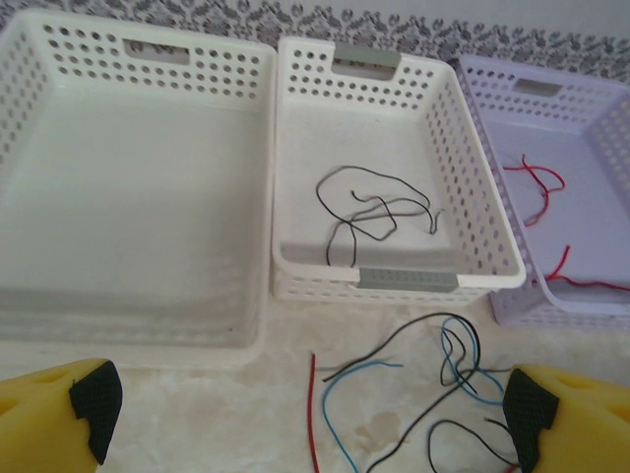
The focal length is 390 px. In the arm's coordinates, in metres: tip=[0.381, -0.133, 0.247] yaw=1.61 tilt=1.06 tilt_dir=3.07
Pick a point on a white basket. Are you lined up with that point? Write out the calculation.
White basket: pixel (136, 140)
Spot straight below the gripper: (243, 460)
Error right in the picture ≈ -0.147 m
Error up in the picture ≈ 0.296 m
Picture right, in the arm's axes = (cos(yaw), sin(yaw)) = (cos(1.61), sin(1.61)) = (-0.039, 0.999)
Picture up, in the arm's axes = (-sin(yaw), cos(yaw)) = (-0.999, -0.039)
Move = error right × picture right + error up × picture up = -0.147 × (-0.039, 0.999) + 0.296 × (-0.999, -0.039) = (-0.290, -0.158) m
New position = tip + move = (0.381, -0.133) + (-0.290, -0.158) = (0.091, -0.291) m
Length of the move = √((-0.290)² + (-0.158)²) = 0.330 m
Lined up (within 0.02 m)? 0.330 ≥ 0.02, so no
